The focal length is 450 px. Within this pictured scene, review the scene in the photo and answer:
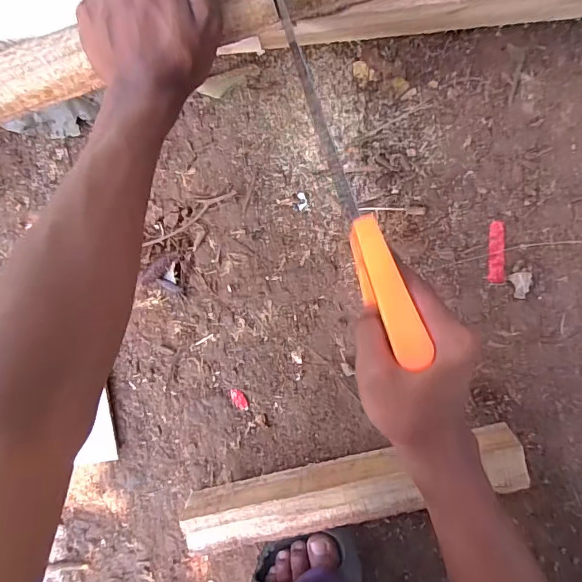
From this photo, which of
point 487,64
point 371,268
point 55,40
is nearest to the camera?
point 371,268

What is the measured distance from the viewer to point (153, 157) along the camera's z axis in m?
0.332

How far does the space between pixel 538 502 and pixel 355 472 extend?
7.40 inches

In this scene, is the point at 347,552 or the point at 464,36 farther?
the point at 347,552

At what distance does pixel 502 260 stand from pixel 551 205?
0.067 meters

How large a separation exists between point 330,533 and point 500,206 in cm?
36.3

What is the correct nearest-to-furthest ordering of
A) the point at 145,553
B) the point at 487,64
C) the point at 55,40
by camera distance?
the point at 55,40, the point at 487,64, the point at 145,553

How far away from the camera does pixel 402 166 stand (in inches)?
17.13

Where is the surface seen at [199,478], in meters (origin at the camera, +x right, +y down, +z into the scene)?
(-0.098, 0.201, 0.484)

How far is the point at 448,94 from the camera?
42.4cm

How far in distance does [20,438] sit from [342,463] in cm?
31.9

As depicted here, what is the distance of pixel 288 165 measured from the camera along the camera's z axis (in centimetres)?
44.9

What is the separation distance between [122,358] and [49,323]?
0.251 meters

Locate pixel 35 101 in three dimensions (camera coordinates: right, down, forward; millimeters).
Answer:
(-220, -163, 389)

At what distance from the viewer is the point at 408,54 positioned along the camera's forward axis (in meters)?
0.423

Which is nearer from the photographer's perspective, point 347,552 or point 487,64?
point 487,64

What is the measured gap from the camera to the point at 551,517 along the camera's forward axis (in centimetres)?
44.5

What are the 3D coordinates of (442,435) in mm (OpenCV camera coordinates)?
(97, 93, 289)

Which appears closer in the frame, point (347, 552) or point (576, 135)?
point (576, 135)

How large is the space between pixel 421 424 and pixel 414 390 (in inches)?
1.18

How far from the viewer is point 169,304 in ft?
1.539

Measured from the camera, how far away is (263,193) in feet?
1.489

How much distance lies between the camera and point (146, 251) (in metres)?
0.474
